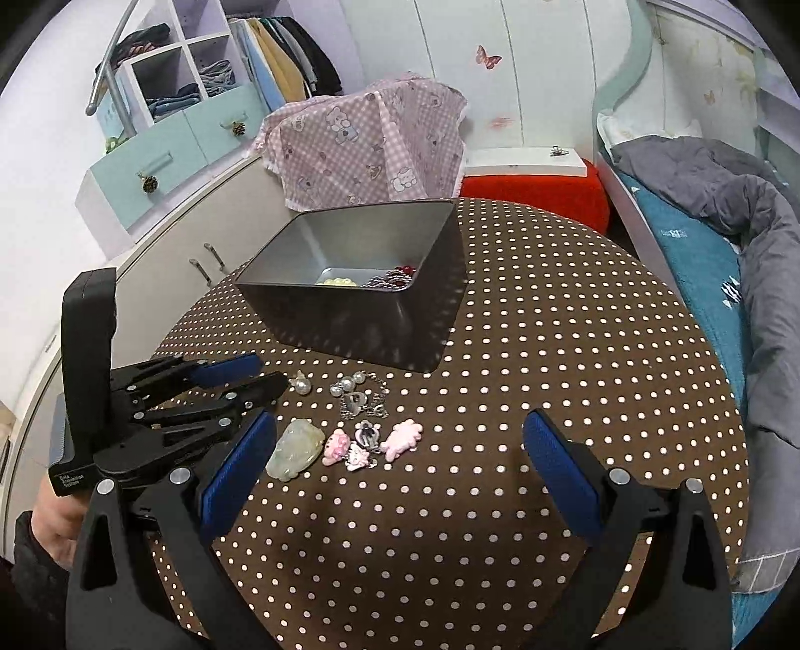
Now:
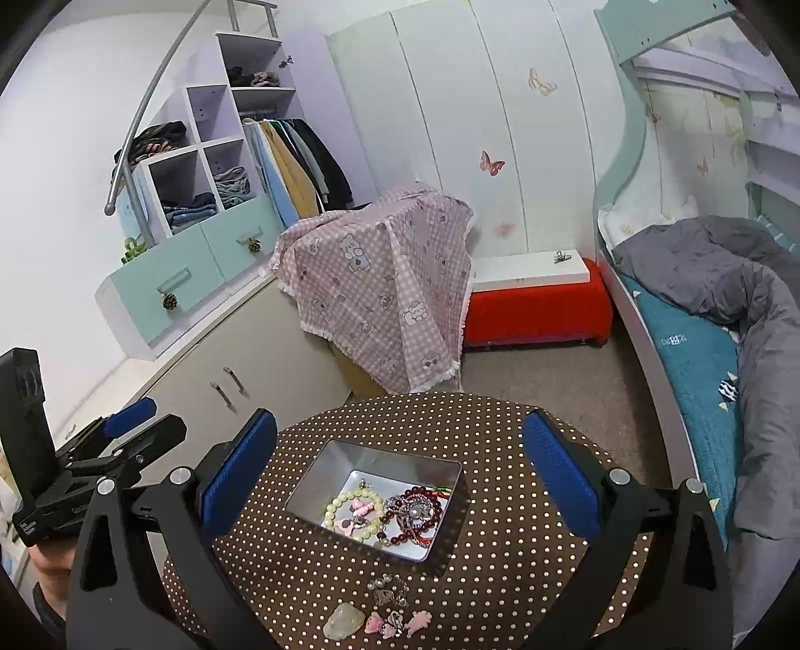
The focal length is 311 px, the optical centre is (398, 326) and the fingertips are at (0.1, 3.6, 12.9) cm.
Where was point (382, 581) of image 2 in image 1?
[352, 381]
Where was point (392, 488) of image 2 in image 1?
[370, 275]
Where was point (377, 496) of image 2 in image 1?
[352, 283]
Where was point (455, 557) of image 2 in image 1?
[452, 344]
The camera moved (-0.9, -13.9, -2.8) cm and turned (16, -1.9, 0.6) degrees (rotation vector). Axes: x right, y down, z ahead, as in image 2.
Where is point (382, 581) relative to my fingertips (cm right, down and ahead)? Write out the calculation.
Same point in image 1: (352, 381)
Lens distortion: too large to triangulate
Depth ≈ 20.5 cm
Right of the camera ≈ -1.4 cm
Down from the camera ≈ 22.7 cm
Offset = (right, down, depth) - fingertips = (-1.4, 22.7, 20.5) - (0.1, 3.6, 12.9) = (-1.5, 19.1, 7.6) cm
If I closed now, would that point be between the fingertips? no
